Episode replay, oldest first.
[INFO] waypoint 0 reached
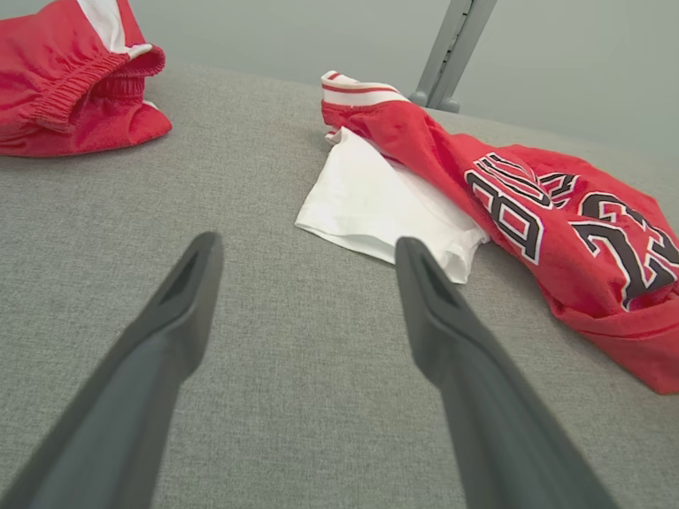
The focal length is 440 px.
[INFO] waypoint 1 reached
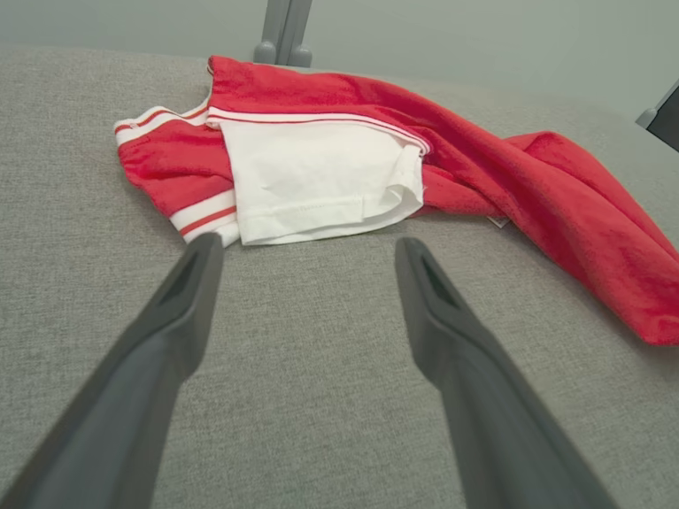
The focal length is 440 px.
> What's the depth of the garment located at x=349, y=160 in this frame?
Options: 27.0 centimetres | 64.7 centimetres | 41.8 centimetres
27.0 centimetres
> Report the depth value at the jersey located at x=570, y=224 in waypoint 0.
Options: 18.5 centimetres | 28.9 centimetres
28.9 centimetres
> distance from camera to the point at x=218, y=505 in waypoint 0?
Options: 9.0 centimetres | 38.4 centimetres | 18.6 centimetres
18.6 centimetres
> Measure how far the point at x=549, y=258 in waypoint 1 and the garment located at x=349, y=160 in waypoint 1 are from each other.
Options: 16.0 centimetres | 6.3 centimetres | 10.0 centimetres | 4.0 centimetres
16.0 centimetres
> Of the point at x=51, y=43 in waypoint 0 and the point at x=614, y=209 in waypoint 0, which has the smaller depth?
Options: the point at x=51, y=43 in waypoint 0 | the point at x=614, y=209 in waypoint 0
the point at x=51, y=43 in waypoint 0
